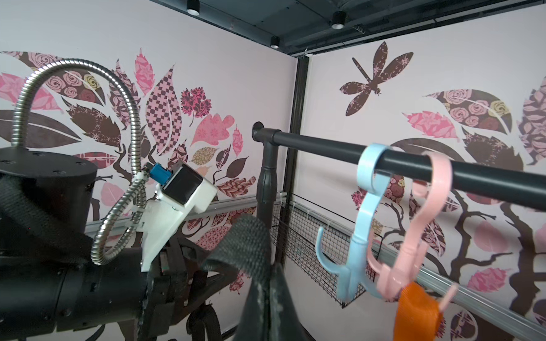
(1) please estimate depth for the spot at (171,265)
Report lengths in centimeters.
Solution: That's 19.5 centimeters.
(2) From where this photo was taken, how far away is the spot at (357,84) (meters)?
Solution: It's about 0.620 meters away.
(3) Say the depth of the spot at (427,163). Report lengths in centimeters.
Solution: The depth is 15.2 centimeters.
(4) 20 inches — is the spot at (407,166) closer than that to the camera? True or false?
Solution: true
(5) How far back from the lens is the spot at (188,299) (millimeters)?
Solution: Maybe 231 millimeters.
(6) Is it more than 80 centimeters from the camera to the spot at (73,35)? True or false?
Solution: false
